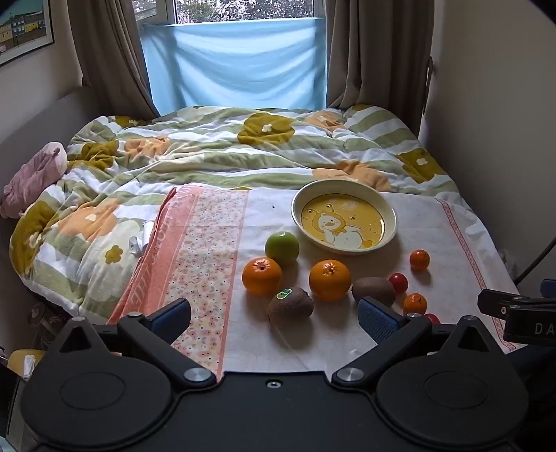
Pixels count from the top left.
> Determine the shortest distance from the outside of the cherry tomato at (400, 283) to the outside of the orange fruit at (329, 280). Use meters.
0.073
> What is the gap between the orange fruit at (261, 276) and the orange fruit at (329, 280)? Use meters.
0.041
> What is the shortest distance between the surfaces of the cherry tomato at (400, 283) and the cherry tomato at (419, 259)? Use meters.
0.042
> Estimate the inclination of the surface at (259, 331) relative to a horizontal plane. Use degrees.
0
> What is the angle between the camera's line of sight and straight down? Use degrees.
45
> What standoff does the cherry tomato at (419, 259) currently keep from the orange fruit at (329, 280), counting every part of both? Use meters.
0.130
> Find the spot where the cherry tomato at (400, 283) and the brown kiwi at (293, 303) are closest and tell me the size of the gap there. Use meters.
0.132
